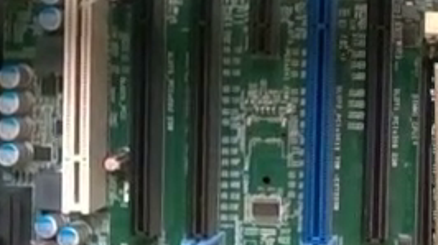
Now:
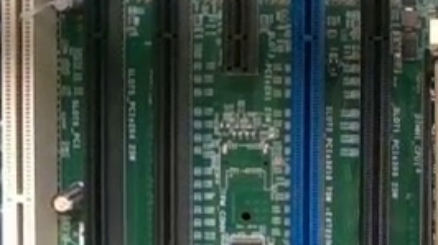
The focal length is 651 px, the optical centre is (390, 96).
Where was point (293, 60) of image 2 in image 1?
[309, 45]
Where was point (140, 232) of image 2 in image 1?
[176, 191]
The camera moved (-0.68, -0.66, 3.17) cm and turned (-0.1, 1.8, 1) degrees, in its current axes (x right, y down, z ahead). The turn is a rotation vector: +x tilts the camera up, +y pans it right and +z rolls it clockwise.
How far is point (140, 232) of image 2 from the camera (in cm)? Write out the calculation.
In image 1: (176, 191)
Lens distortion: small
With the camera's turn undone = (176, 191) rotated by (0.1, -1.8, -1) degrees = (155, 195)
Shift in y = 195 - 232 = -37 px
Pixels from centre = 195 - 96 = 99 px
Depth = (focal length * move down - pixels from centre * move ahead) / shift = (651 * (-0.66) - 99 * 3.17) / (-37) = (-429.66 - 313.83) / (-37) = -743.49 / (-37) = 20.1 cm
